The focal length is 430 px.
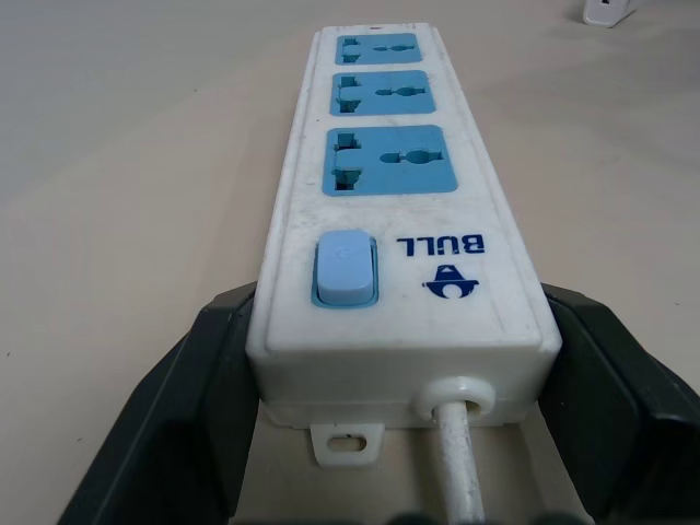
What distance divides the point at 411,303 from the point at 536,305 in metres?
0.022

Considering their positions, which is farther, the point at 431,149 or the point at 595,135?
the point at 595,135

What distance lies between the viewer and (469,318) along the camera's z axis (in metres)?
0.074

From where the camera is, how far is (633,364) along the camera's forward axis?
63mm

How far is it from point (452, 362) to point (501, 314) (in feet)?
0.039

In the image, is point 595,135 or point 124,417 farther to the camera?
point 595,135

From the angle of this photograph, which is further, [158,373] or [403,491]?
[403,491]

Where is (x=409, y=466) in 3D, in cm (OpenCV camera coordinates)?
(1.2, 4.2, 9.0)

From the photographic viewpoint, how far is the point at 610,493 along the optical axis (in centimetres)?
6.5

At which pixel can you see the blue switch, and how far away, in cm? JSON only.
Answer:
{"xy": [345, 267], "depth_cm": 8.0}

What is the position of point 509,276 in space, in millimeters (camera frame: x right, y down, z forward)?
(30, 2, 81)

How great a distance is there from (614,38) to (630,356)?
0.260 metres

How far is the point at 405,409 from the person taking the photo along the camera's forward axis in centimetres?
8.7

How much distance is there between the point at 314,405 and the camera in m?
0.086

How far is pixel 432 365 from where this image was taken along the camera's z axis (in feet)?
0.247

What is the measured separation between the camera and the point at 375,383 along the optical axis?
7.9 cm

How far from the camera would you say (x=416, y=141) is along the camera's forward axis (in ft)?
0.380

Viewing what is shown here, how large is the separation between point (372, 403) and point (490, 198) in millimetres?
52
